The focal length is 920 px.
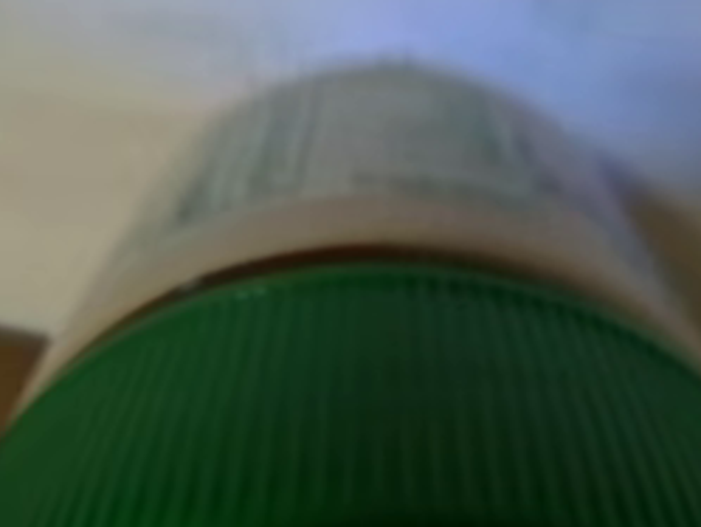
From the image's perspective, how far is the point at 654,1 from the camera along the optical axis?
0.161 meters

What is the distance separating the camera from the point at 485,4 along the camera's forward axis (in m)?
0.171

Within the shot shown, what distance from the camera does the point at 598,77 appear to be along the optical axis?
0.587 feet

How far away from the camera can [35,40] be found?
0.698 feet

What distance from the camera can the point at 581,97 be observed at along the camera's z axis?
0.184 metres

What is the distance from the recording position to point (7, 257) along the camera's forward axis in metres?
0.305

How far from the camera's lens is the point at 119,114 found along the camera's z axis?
228 millimetres

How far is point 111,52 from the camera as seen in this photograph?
8.26 inches

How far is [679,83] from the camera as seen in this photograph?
175mm
